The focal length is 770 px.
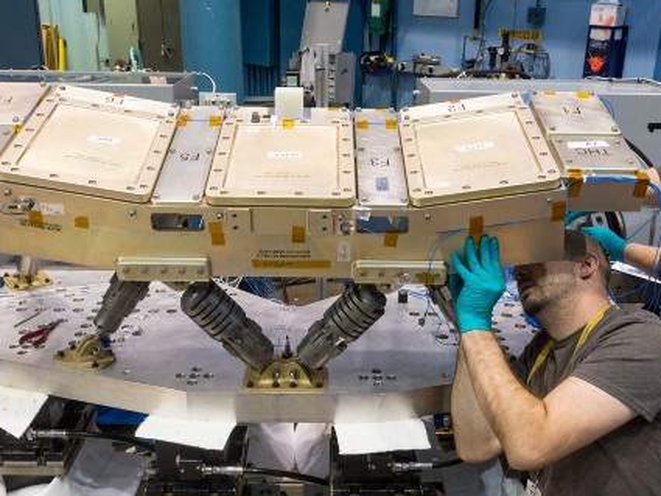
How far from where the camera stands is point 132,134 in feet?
5.26

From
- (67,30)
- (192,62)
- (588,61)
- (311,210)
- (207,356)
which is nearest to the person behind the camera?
(311,210)

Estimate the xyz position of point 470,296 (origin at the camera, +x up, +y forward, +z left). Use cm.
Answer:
(-10, 149, -27)

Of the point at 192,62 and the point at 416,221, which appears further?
the point at 192,62

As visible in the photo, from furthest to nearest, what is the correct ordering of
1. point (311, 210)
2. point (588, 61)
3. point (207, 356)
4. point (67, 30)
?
1. point (67, 30)
2. point (588, 61)
3. point (207, 356)
4. point (311, 210)

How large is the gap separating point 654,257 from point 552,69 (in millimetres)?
4135

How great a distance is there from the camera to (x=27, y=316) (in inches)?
77.3

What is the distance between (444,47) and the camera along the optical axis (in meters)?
6.20

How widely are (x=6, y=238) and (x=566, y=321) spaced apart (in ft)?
3.72

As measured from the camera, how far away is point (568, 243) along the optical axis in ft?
5.04

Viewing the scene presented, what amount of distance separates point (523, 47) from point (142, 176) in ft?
14.7

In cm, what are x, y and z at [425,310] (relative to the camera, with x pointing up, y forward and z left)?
(-17, 204, -25)

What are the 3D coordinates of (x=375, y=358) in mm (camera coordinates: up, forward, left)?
(-261, 1789, -106)

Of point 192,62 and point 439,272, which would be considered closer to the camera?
point 439,272

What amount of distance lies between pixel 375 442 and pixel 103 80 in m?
2.19

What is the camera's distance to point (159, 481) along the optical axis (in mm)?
1761

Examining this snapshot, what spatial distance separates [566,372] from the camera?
4.95ft

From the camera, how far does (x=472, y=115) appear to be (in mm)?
1622

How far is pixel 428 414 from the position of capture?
1.66 meters

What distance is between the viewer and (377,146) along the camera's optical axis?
1.62 meters

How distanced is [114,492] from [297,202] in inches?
38.0

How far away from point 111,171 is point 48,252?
21cm

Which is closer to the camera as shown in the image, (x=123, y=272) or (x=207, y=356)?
(x=123, y=272)
